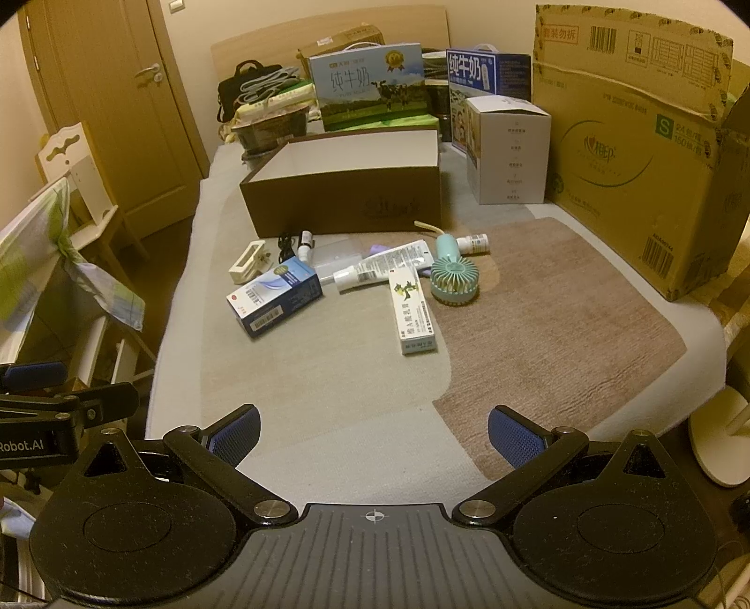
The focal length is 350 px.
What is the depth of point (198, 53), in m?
1.281
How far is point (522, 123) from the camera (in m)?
0.486
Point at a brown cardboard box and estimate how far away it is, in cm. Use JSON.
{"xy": [373, 180], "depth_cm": 51.3}
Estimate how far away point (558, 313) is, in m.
0.408
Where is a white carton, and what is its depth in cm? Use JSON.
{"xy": [410, 305], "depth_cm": 41.7}
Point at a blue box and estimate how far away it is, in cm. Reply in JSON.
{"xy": [290, 286], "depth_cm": 45.3}
